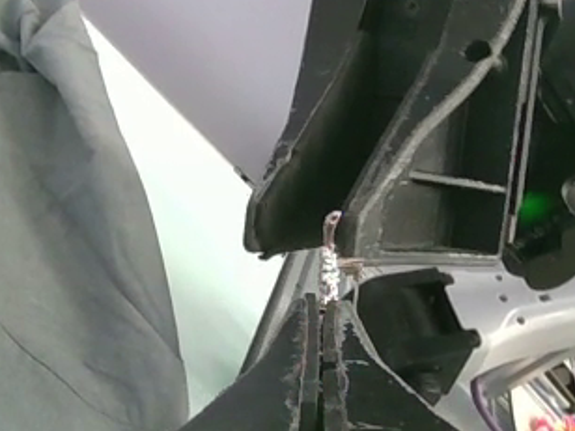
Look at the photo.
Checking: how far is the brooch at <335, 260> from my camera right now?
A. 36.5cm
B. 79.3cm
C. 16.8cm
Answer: C
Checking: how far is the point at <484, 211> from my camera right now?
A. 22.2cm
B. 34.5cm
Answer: A
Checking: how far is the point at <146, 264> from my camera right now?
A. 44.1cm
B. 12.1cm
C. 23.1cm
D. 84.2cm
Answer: A
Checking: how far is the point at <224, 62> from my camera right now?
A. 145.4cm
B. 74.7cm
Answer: B
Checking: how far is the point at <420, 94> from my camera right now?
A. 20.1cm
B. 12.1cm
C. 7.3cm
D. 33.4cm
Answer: A
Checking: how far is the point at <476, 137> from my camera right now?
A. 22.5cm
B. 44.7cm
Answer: A
